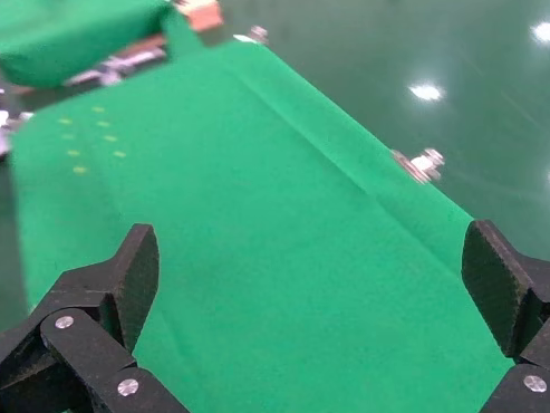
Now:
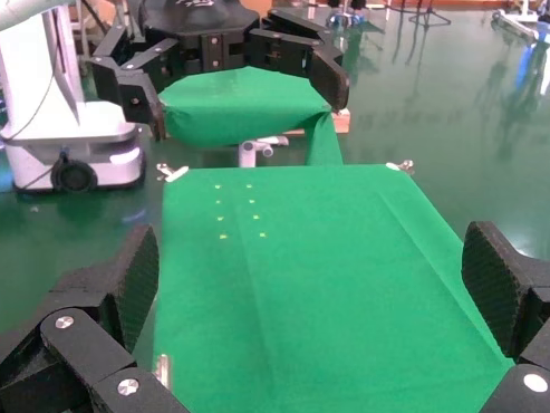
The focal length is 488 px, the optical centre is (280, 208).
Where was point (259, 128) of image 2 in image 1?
[104, 45]
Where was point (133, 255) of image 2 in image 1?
on the gripper
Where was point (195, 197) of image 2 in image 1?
[45, 141]
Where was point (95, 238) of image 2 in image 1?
out of view
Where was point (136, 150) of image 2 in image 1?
[1, 112]
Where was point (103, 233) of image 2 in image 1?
out of view
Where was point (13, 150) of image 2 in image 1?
out of view
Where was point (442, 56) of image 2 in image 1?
out of view
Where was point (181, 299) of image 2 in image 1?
[47, 247]
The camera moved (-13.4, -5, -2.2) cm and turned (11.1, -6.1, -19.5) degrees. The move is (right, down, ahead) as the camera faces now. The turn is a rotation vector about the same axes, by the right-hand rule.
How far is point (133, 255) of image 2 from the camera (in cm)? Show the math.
Match in image 1: it moves with the camera, so can't triangulate
Estimated depth ≈ 12.5 cm
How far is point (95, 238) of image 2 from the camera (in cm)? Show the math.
Match in image 1: out of view, so can't triangulate
Estimated depth ≈ 164.5 cm
